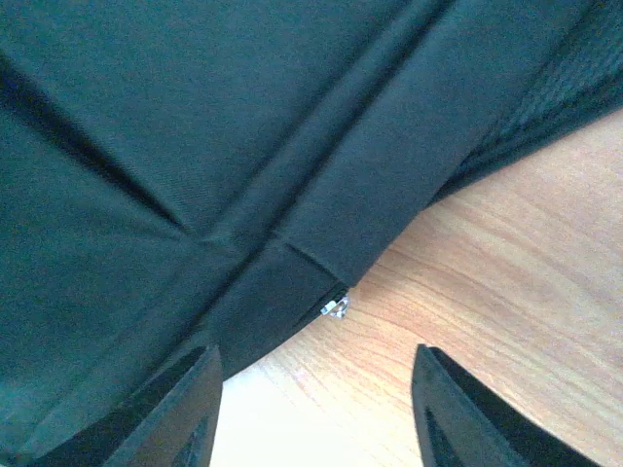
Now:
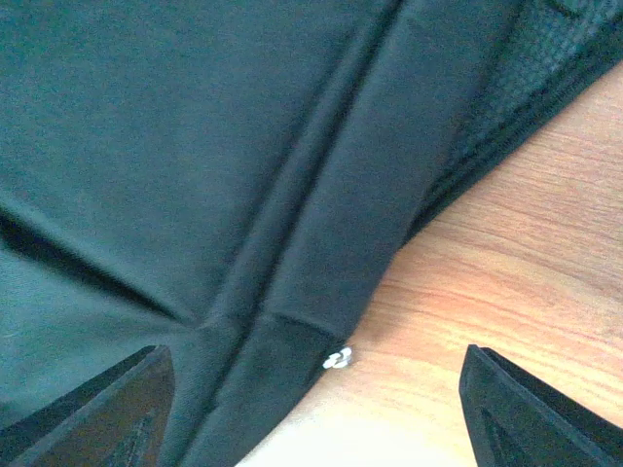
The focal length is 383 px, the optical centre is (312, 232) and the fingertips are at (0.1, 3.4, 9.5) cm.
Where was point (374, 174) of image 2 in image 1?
[420, 124]
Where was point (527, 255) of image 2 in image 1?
[533, 250]
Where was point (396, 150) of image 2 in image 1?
[449, 103]
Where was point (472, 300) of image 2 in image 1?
[470, 281]
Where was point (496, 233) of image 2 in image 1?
[509, 222]
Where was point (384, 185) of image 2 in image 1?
[427, 138]
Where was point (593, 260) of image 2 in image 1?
[594, 268]
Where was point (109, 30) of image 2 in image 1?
out of view
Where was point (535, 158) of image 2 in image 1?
[566, 158]
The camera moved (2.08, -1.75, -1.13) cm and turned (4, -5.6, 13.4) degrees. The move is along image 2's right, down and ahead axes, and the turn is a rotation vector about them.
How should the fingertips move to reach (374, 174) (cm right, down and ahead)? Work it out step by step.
Same point in image 1: (420, 124)
Lens distortion: small
With the camera's turn undone = (420, 124) rotated by (-4, 5.6, -13.4) degrees = (433, 123)
Parallax in x = 433 - 374 = 59 px
Pixels from centre = 433 - 312 = 121 px
Depth = (focal length · move right - pixels from centre · move ahead) / parallax = (383 · 2.08 - 121 · (-1.13)) / 59 = (796.64 - (-136.73)) / 59 = 933.37 / 59 = 15.8 cm
Right of the camera = (x - centre x) · depth / focal length = (374 - 312) · 15.8 / 383 = 2.6 cm
Down from the camera = (y - centre y) · depth / focal length = (174 - 232) · 15.8 / 383 = -2.4 cm
Offset = (right, down, depth) - fingertips = (2.6, -2.4, 15.8) - (0.1, 3.4, 9.5) = (2.5, -5.8, 6.3) cm
Would closing now pinch that exact spot? no
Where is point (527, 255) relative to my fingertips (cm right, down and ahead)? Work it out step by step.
Same point in image 1: (533, 250)
Lens distortion: small
With the camera's turn undone = (533, 250) rotated by (-4, 5.6, -13.4) degrees = (587, 219)
Parallax in x = 587 - 527 = 60 px
Pixels from centre = 587 - 312 = 275 px
Depth = (focal length · move right - pixels from centre · move ahead) / parallax = (383 · 2.08 - 275 · (-1.13)) / 60 = (796.64 - (-310.75)) / 60 = 1107.39 / 60 = 18.5 cm
Right of the camera = (x - centre x) · depth / focal length = (527 - 312) · 18.5 / 383 = 10.4 cm
Down from the camera = (y - centre y) · depth / focal length = (255 - 232) · 18.5 / 383 = 1.1 cm
Offset = (right, down, depth) - fingertips = (10.4, 1.1, 18.5) - (0.1, 3.4, 9.5) = (10.3, -2.3, 9.0) cm
Would closing now pinch that exact spot? no
